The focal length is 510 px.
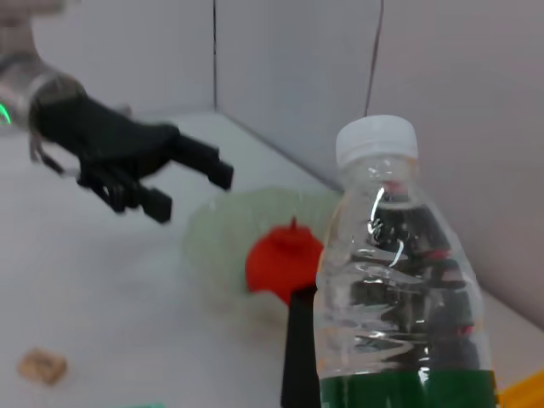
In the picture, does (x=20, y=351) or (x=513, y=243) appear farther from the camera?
(x=513, y=243)

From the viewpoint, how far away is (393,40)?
2.048 feet

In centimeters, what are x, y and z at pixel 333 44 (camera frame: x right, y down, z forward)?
(7.7, -22.1, 71.3)

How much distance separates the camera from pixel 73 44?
844 mm

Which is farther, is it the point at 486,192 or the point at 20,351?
the point at 486,192

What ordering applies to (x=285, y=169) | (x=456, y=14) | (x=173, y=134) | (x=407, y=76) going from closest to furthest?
(x=173, y=134) → (x=456, y=14) → (x=407, y=76) → (x=285, y=169)

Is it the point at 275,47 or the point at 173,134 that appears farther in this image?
the point at 275,47

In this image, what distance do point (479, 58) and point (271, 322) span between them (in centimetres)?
34.2

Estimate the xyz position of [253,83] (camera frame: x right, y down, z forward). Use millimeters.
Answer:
(-42, -212, 902)

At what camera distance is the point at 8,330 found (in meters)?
0.468

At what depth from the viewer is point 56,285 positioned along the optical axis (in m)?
0.528

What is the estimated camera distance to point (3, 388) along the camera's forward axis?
16.22 inches

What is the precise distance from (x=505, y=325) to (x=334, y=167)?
0.340m

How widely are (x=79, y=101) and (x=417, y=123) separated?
1.253 ft

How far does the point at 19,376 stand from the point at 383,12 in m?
0.542

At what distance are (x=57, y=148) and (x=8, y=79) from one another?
413 millimetres

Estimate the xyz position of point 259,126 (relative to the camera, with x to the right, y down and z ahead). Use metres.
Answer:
(-0.032, -0.141, 0.920)

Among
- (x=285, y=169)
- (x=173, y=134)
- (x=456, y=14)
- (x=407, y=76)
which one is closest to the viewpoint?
(x=173, y=134)

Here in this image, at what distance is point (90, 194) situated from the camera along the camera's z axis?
0.698 meters

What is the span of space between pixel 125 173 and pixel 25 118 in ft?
0.339

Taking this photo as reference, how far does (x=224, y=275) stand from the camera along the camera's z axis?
0.545m

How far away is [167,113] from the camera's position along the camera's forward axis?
3.233ft

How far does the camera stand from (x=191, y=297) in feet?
1.732
